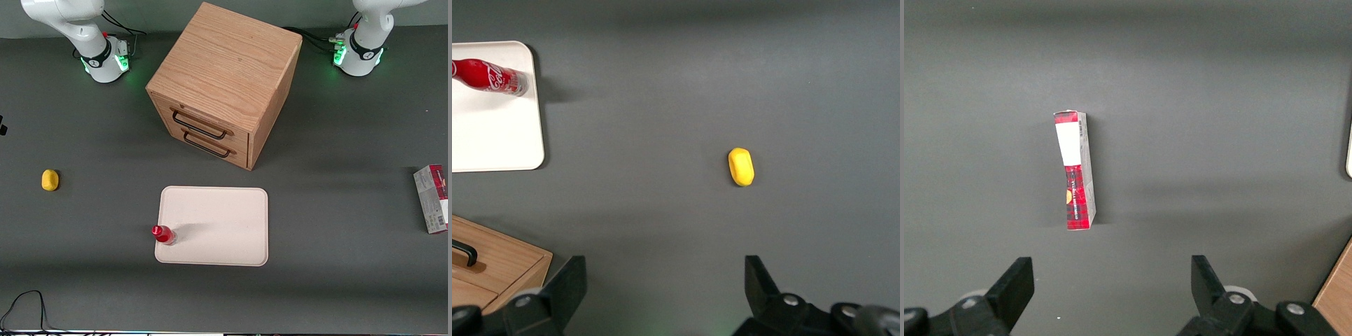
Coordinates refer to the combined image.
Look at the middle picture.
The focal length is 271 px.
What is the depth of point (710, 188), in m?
0.60
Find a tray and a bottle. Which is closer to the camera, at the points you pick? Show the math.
Tray: at (494, 133), depth ≈ 58.5 cm
Bottle: at (487, 76), depth ≈ 45.5 cm
Depths: 45.5 < 58.5
Closer: bottle
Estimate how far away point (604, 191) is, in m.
0.60
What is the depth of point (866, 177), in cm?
59.4
